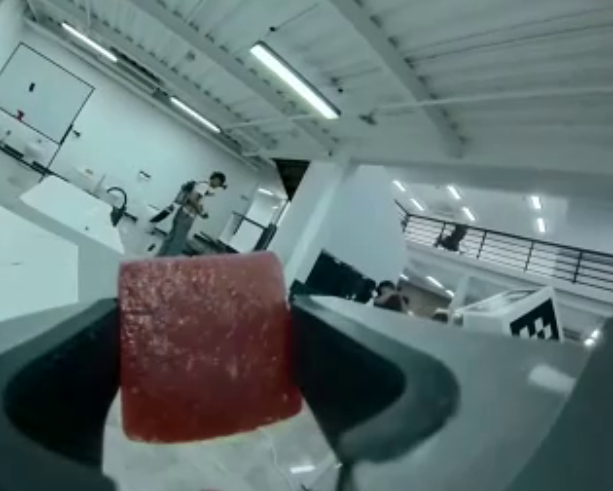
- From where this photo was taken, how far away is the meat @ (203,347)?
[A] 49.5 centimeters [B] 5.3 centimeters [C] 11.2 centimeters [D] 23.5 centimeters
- C
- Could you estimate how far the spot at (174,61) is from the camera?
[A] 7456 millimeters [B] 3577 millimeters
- B
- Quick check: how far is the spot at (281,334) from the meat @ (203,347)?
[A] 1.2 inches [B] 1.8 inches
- A
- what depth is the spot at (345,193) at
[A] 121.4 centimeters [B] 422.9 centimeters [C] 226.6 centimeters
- B
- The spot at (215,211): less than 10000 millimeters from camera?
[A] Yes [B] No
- A
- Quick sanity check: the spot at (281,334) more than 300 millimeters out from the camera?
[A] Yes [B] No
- B
